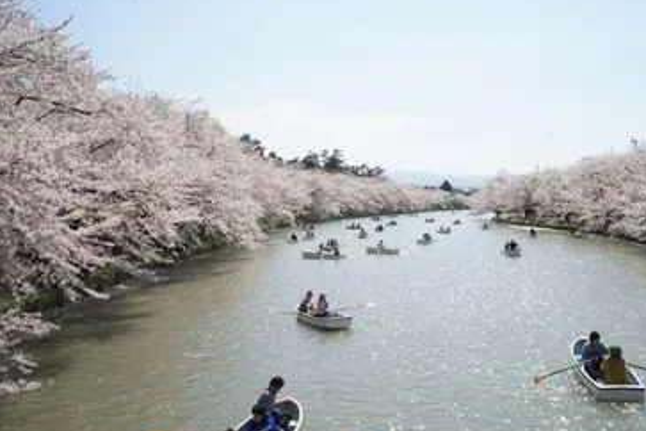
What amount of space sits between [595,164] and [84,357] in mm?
69177

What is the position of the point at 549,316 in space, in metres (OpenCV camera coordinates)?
(9.93, 4.42, 25.69)

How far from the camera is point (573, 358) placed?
700 inches

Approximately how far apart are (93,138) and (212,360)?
936cm

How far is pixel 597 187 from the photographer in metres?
69.8

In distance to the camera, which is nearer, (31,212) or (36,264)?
(31,212)

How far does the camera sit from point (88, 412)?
15650 millimetres

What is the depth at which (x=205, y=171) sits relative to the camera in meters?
38.1

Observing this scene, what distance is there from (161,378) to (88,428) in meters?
3.57

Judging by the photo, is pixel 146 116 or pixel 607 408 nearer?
pixel 607 408

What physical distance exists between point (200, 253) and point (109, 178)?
25764 millimetres

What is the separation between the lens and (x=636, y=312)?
25663mm

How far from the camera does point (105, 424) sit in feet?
48.8

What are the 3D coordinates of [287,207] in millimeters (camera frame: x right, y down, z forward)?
(-4313, -1035, 77465)

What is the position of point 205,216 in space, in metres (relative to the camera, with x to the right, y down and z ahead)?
(-7.00, 0.04, 37.65)

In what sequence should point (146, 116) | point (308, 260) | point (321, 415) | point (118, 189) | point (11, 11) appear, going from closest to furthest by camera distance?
point (321, 415), point (11, 11), point (118, 189), point (146, 116), point (308, 260)

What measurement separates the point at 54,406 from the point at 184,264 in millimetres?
26791

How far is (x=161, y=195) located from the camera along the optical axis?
26.9 meters

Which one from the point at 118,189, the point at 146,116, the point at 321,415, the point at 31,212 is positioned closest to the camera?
the point at 31,212

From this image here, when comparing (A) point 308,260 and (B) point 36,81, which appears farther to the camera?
(A) point 308,260

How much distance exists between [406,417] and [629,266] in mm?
32250

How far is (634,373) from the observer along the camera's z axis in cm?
1698

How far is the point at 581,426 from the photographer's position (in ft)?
44.9
